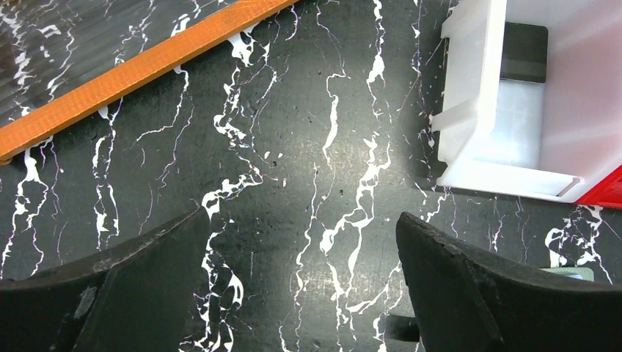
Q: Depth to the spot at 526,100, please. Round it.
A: Roughly 30 centimetres.
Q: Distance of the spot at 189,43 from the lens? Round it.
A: Roughly 26 centimetres.
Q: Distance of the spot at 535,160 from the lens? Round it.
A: Roughly 30 centimetres.
